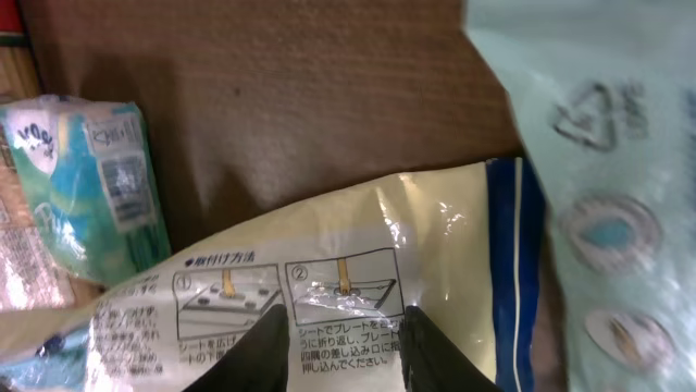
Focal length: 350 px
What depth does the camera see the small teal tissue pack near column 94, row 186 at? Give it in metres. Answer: Approximately 0.126 metres
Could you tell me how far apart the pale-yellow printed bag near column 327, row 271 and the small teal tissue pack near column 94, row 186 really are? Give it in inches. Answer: Approximately 3.7 inches
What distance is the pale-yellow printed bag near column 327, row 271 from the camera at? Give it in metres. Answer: Approximately 0.093 metres
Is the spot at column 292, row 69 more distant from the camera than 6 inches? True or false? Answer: False
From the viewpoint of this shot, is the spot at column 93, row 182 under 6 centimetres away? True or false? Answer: False
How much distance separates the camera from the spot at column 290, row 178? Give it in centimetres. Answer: Approximately 11.4 centimetres
